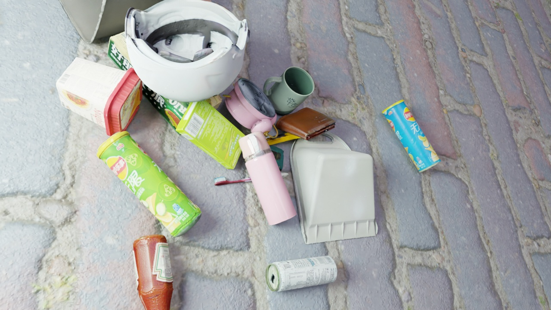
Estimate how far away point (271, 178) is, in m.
0.810
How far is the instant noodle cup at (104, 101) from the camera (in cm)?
75.4
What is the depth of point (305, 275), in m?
0.796
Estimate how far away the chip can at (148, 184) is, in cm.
74.4
